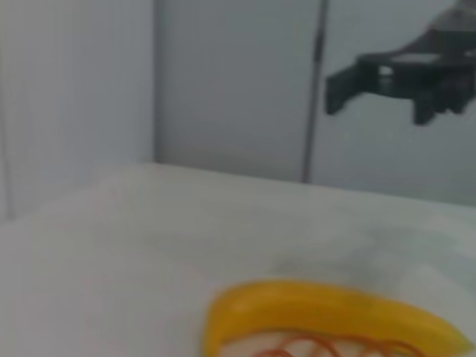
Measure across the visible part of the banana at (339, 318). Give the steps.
Real span ≈ 16.9 cm
Endpoints: (206, 320), (439, 318)
Apparent span = √((439 - 206)² + (320 - 318)²) = 233 px
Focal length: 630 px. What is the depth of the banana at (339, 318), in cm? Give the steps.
Distance from the camera = focal length × real span / apparent span = 630 × 16.9 / 233 = 45.7 cm
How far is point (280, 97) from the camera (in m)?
0.930
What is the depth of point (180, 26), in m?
0.969
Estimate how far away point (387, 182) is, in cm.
89.7
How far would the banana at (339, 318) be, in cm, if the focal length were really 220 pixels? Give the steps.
Distance from the camera = focal length × real span / apparent span = 220 × 16.9 / 233 = 16.0 cm
